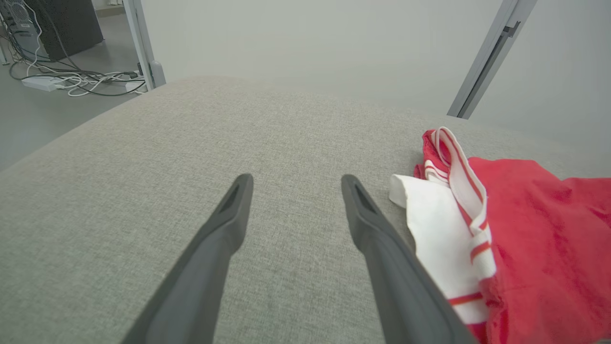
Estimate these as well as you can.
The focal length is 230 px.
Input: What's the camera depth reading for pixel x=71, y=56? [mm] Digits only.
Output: 1584
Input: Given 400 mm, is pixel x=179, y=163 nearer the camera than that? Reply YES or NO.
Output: YES.
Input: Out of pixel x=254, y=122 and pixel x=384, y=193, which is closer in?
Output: pixel x=384, y=193
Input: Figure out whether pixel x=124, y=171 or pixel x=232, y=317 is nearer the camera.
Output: pixel x=232, y=317
